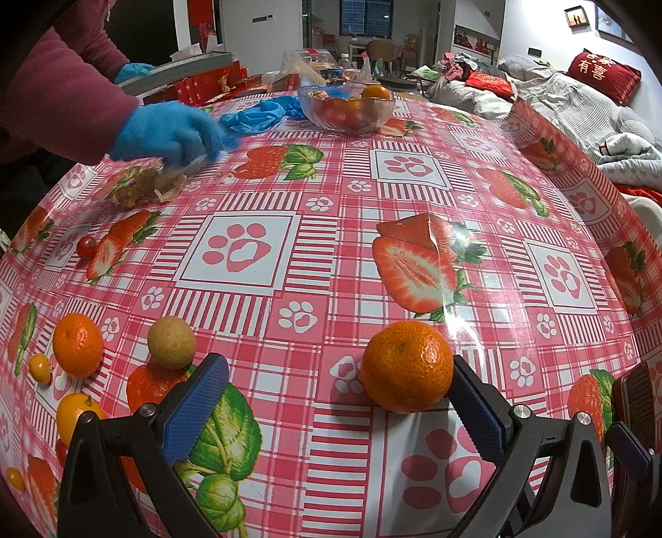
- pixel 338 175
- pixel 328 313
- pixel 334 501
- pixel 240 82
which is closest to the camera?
pixel 334 501

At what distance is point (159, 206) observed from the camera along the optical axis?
97 mm

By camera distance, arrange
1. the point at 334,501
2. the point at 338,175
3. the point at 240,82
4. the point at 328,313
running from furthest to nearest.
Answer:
the point at 240,82
the point at 338,175
the point at 328,313
the point at 334,501

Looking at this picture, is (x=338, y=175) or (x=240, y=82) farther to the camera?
(x=240, y=82)

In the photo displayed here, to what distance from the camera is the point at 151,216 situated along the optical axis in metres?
0.092

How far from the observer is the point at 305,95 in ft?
0.402

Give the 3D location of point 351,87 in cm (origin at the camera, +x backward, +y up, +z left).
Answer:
(-14.6, 13.9, -1.6)

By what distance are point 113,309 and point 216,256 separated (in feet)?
0.139

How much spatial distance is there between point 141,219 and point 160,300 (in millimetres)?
54

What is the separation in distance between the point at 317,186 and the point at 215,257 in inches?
1.92

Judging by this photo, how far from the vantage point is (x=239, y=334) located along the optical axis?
0.198 feet

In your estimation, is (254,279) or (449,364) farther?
(254,279)

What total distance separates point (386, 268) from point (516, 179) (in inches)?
4.54

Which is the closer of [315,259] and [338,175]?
[315,259]

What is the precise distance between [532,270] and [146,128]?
0.169 meters

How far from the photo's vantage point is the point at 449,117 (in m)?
0.173

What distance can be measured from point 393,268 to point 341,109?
101mm

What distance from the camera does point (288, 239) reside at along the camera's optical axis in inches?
3.13

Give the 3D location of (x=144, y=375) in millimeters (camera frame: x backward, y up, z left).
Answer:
(-52, -25, 49)

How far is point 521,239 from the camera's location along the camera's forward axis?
80 mm

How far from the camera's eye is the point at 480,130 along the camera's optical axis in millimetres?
160

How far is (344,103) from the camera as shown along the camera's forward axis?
114 mm

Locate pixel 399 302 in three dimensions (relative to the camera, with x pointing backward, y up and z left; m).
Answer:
(-0.065, -0.005, -0.019)
